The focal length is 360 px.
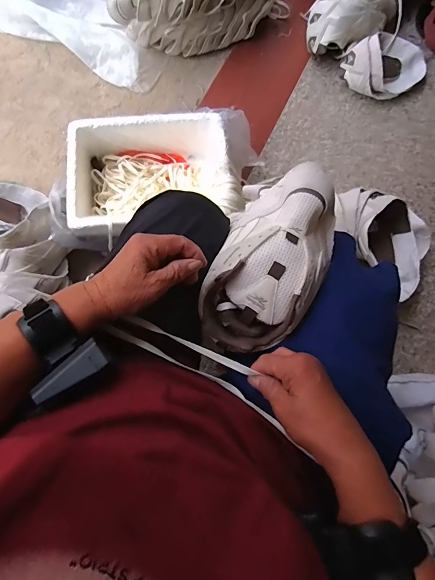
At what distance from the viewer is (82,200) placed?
2.425 ft

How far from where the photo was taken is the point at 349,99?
98.0 cm

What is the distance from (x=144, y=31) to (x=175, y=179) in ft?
1.568

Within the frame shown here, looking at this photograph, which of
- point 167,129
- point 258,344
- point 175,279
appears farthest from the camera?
point 167,129

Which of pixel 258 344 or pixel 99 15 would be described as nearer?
pixel 258 344

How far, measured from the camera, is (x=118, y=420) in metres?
0.270

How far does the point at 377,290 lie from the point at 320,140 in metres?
0.624

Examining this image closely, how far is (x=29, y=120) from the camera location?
0.952m

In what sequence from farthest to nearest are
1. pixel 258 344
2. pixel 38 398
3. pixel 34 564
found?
1. pixel 258 344
2. pixel 38 398
3. pixel 34 564

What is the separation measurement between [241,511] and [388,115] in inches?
41.96

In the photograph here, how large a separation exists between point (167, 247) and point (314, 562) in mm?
262

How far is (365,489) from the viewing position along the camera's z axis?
1.011 ft

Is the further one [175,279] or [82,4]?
[82,4]

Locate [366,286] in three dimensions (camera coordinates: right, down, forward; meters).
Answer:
(0.190, -0.007, 0.470)

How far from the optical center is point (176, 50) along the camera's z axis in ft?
3.106

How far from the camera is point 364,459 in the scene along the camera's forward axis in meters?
0.317

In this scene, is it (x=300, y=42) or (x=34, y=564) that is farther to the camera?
(x=300, y=42)

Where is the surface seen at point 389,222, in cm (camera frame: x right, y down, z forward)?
(40.6, -16.5, 85.0)

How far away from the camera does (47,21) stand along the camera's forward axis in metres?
0.907

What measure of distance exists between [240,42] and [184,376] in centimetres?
100.4

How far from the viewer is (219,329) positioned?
44.1cm

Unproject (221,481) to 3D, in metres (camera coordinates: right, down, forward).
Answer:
(0.002, 0.135, 0.276)

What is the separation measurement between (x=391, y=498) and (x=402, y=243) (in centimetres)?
68.7
